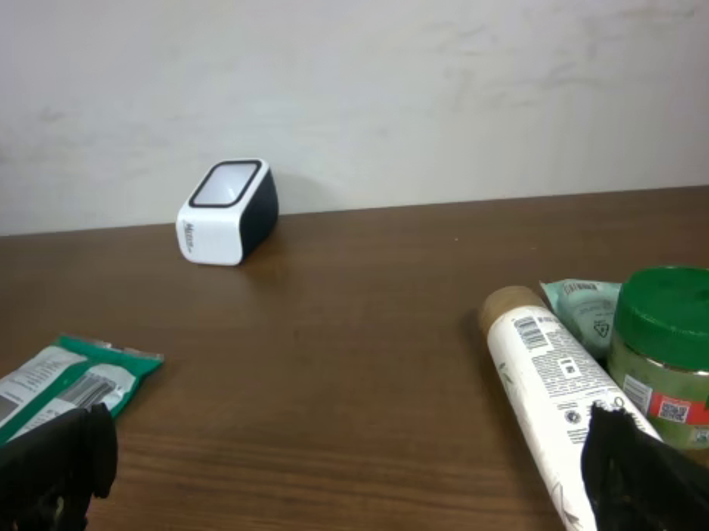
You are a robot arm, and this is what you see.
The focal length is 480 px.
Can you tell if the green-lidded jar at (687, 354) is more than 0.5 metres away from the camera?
Nope.
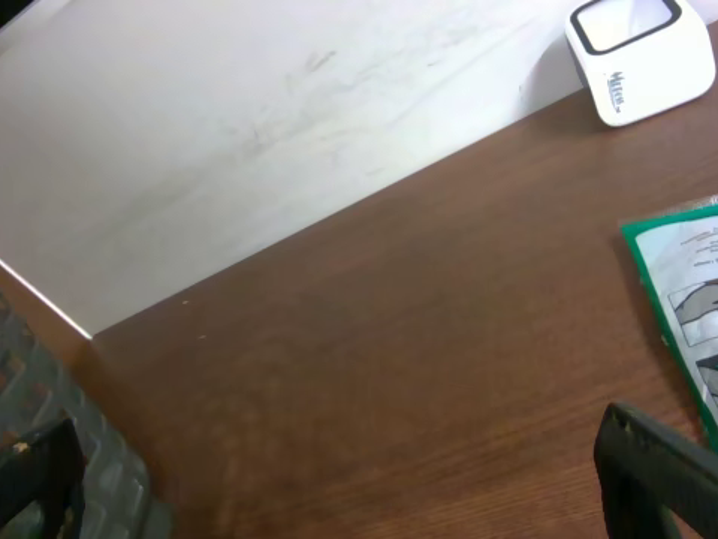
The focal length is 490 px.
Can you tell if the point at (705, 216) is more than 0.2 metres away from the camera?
Yep.
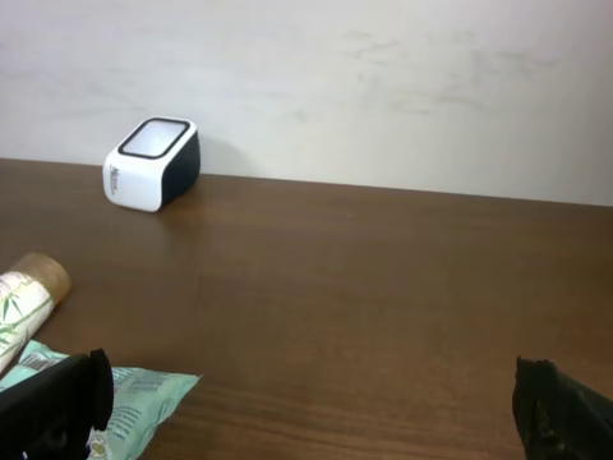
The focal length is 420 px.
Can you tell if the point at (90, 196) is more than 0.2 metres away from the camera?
Yep.
